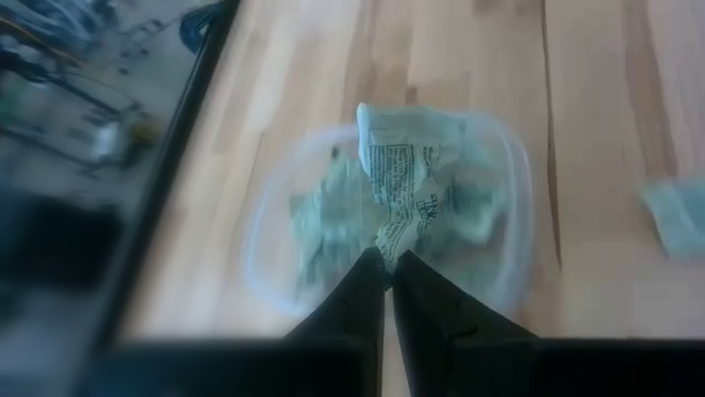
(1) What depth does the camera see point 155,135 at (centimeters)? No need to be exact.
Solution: That's 265 cm.
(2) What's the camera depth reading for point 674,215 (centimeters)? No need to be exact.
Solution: 13 cm or so.
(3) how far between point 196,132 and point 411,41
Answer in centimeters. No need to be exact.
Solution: Roughly 26 cm.
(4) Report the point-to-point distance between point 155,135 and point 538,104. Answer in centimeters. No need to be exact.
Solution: 296 cm
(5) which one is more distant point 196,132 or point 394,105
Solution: I think point 196,132.
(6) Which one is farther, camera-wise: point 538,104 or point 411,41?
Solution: Point 411,41 is further.
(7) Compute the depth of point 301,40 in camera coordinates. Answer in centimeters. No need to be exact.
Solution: Its depth is about 34 cm.
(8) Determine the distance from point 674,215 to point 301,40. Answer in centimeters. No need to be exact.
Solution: They're about 32 cm apart.
